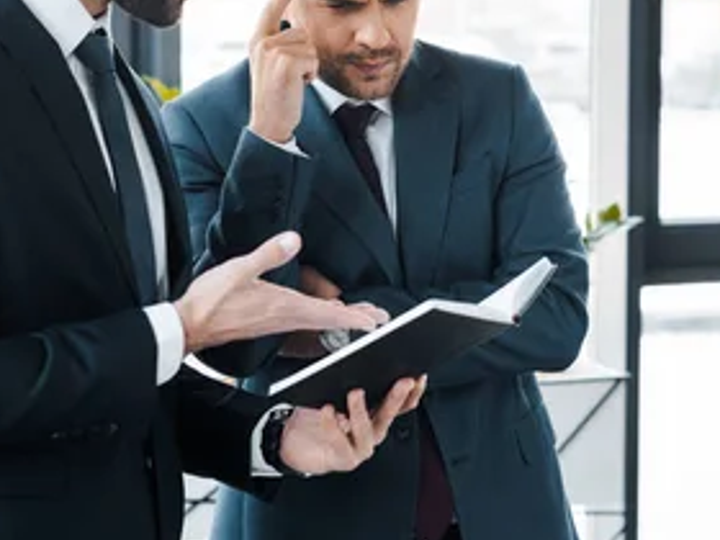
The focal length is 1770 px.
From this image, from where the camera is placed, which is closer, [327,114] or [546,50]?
[327,114]

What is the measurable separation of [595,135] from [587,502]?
3.01 ft

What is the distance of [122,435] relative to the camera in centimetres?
170

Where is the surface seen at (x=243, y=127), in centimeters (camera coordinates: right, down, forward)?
(-14, -17, 212)

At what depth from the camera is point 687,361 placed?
410 cm

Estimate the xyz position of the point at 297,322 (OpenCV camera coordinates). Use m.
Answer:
(-0.06, 0.05, 1.72)

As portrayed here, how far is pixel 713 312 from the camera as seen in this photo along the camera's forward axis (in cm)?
409

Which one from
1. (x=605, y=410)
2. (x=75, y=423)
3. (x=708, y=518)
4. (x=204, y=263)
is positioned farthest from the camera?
(x=708, y=518)

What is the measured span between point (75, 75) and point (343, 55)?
1.53ft

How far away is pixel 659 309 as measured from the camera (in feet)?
13.3

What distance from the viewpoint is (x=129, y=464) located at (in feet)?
5.60

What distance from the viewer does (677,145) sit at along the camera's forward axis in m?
3.98

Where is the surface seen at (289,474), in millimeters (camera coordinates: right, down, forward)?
(-77, 223, 1952)

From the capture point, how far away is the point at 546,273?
190 cm

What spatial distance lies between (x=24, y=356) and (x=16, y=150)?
7.2 inches

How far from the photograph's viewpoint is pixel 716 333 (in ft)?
13.5

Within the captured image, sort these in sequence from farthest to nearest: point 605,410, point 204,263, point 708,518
1. point 708,518
2. point 605,410
3. point 204,263

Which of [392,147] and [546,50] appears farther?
[546,50]

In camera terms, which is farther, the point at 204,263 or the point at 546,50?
the point at 546,50

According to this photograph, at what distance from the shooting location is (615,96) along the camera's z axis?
12.6 feet

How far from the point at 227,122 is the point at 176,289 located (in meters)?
0.40

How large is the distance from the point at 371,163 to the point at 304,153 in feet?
0.34

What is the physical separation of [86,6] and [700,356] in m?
2.67
